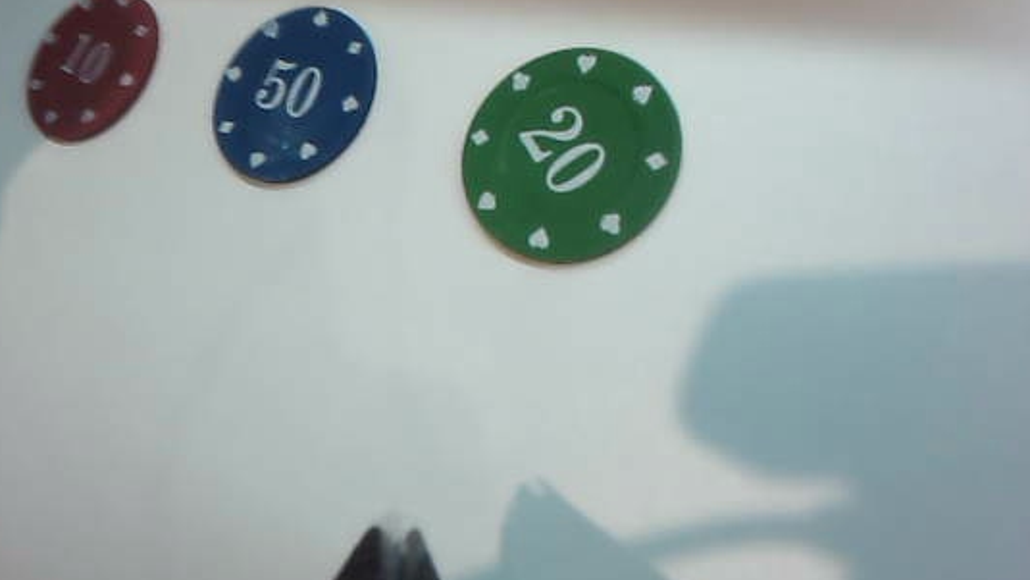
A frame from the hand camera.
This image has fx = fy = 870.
Imagine looking back at the camera from the far side of the scene. Would the red chip at pixel column 93, row 62 be on your right or left compared to the blue chip at pixel column 295, row 95?
=> right
A tray lid slides in from the camera's right side. Which is hidden first: the blue chip at pixel column 295, row 95 or the red chip at pixel column 93, row 62?
=> the blue chip
